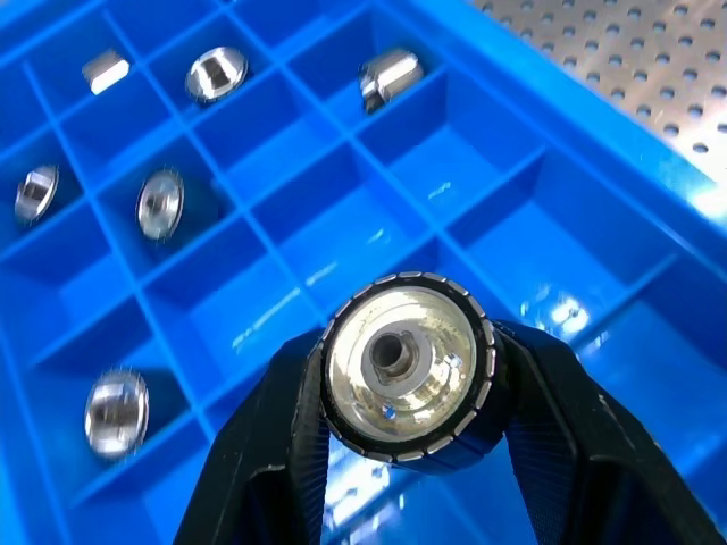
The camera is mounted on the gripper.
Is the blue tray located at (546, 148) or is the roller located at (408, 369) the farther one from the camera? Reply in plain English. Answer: The blue tray is the more distant one.
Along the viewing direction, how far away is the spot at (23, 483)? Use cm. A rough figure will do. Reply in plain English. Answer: That's 13 cm.
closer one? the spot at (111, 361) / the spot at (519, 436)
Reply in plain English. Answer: Closer: the spot at (519, 436)
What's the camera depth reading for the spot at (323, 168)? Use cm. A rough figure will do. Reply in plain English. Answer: Somewhere near 17 cm.
